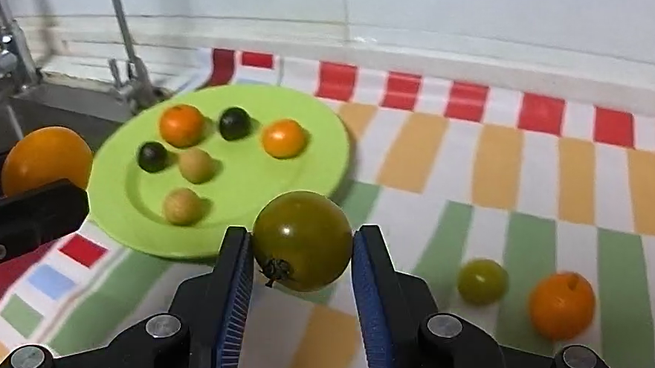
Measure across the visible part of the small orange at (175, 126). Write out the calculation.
True size ≈ 4.2 cm
Edge pixels: (158, 126), (204, 126)
Size in the image = 204 - 158 = 46 px
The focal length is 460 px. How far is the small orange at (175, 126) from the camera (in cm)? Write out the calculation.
Depth = focal length × true size / size in the image = 460 × 4.2 / 46 = 42.0 cm
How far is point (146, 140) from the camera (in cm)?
41.0
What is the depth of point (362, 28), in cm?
46.4
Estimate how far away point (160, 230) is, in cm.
31.4
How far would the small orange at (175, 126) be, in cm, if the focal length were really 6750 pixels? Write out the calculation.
Depth = focal length × true size / size in the image = 6750 × 4.2 / 46 = 616.3 cm
